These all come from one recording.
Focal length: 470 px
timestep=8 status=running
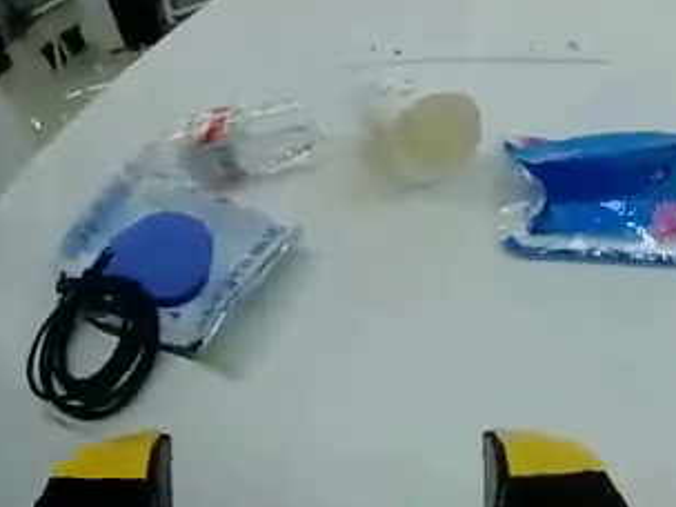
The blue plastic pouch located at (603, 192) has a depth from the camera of 25.8 cm.
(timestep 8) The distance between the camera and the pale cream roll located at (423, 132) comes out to 30.3 cm.
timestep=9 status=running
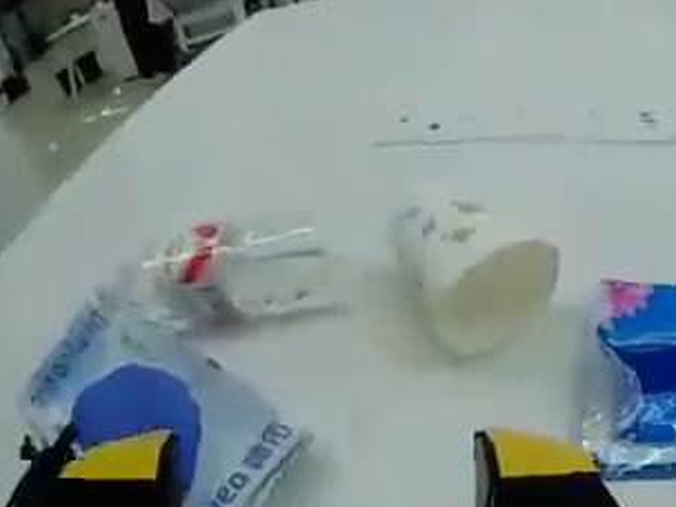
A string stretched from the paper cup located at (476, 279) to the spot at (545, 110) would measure 25.4 cm.
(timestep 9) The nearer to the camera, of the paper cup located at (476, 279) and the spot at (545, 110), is the paper cup located at (476, 279).
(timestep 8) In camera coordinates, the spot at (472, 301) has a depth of 25.2 cm.
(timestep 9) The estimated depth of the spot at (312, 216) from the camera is 36.4 cm.
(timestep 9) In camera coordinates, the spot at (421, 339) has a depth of 25.7 cm.
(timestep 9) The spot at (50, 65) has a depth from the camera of 432.2 cm.
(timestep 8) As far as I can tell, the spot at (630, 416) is 18.1 cm from the camera.
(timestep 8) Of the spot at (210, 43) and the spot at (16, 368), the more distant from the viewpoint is the spot at (210, 43).
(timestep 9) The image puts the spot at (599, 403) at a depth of 19.1 cm.
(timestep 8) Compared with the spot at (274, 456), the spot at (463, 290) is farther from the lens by 4.2 cm.
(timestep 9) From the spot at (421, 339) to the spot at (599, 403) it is 10.5 cm.
